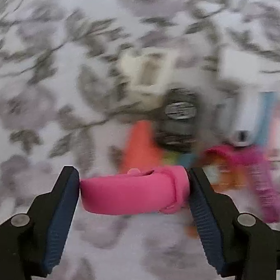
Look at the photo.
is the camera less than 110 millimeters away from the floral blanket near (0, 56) No
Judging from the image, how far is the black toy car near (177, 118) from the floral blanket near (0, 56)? roughly 217 millimeters
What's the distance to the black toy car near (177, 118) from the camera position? 186 millimeters or so.
